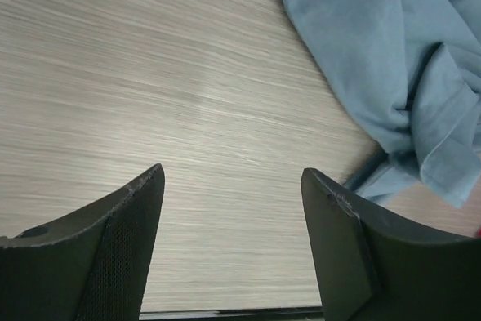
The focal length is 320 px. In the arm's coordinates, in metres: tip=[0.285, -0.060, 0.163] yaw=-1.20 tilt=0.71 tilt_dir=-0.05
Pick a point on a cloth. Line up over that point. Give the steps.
Cloth: pixel (409, 57)
Spot straight below the gripper: (180, 114)
Error right in the picture ≈ 0.232 m
Error up in the picture ≈ 0.051 m
Picture right, in the arm's axes = (cos(yaw), sin(yaw)) = (cos(-1.20), sin(-1.20)) = (0.362, -0.932)
Picture up, in the arm's axes = (-sin(yaw), cos(yaw)) = (0.932, 0.362)
Move = error right × picture right + error up × picture up = 0.232 × (0.362, -0.932) + 0.051 × (0.932, 0.362) = (0.132, -0.198) m
Target = tip + move = (0.285, -0.060) + (0.132, -0.198) = (0.417, -0.258) m
Distance to move = √(0.132² + (-0.198)²) = 0.238 m
Lined up to begin with (within 0.02 m)? 0.238 ≥ 0.02, so no
